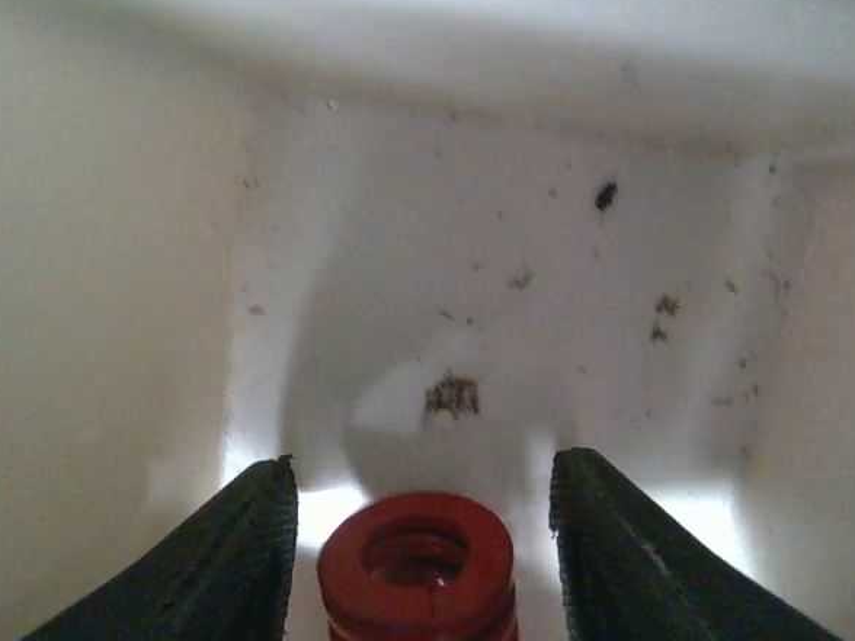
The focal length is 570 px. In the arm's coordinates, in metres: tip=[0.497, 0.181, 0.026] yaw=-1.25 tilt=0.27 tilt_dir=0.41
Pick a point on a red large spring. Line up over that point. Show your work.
Red large spring: at (416, 564)
Spot straight below the gripper: (410, 469)
Error right in the image: about 0.002 m
Error up in the image: about -0.014 m
Image right, in the arm's axes = (cos(yaw), sin(yaw)) = (cos(-1.25), sin(-1.25)) = (0.315, -0.949)
Image up, in the arm's axes = (-sin(yaw), cos(yaw)) = (0.949, 0.315)
Move = error right * image right + error up * image up = 0.002 * (0.315, -0.949) + (-0.014) * (0.949, 0.315) = (-0.013, -0.006) m
Goal = tip + move = (0.497, 0.181) + (-0.013, -0.006) = (0.484, 0.175) m
Length of the move = sqrt((-0.013)^2 + (-0.006)^2) = 0.014 m
Lined up before moving (within 0.02 m)? 0.014 < 0.02, so yes
